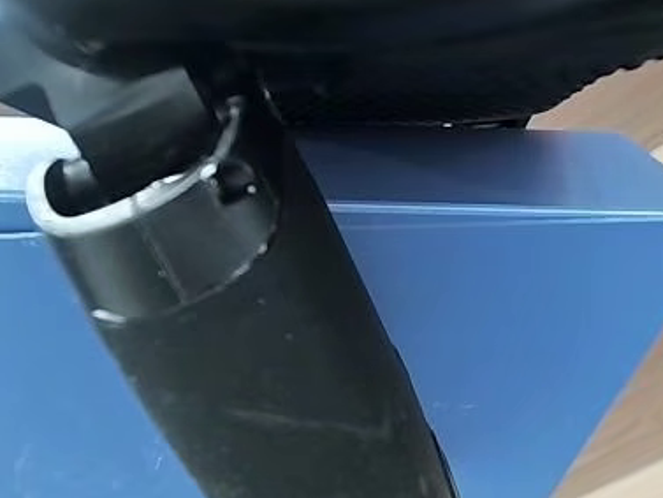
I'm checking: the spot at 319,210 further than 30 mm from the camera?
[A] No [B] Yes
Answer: [B]
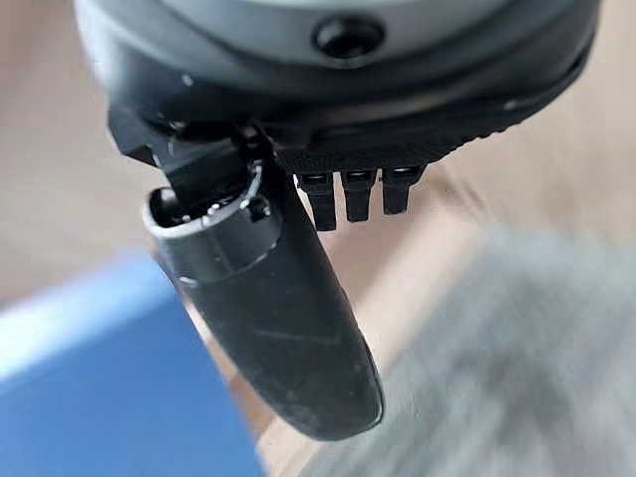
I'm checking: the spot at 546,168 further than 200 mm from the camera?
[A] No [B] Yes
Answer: [B]
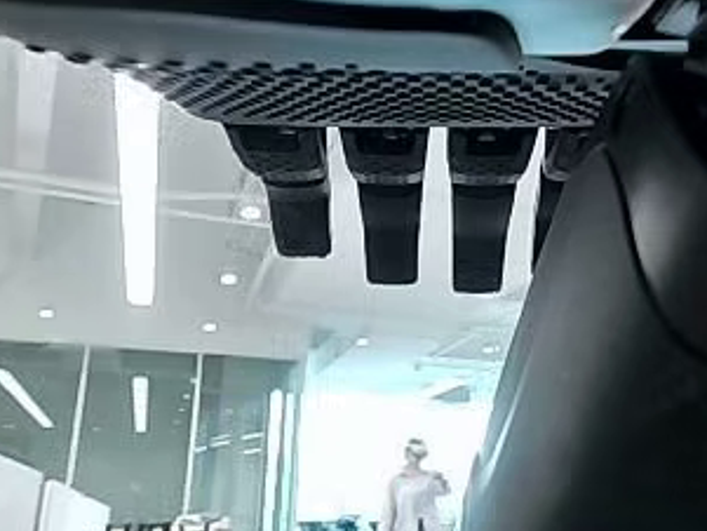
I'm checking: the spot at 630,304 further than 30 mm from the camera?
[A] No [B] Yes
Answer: [B]
